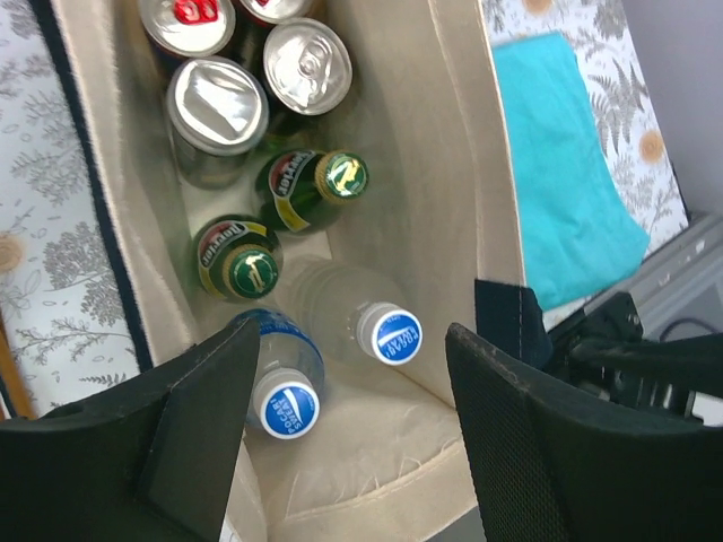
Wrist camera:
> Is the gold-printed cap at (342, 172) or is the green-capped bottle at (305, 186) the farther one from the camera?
Looks like the green-capped bottle.
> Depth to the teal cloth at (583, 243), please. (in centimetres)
Roughly 49.3 cm.
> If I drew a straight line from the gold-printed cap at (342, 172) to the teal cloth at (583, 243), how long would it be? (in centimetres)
About 37.0 cm, straight-line.
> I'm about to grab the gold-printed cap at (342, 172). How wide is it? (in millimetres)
About 28 mm, judging by the image.
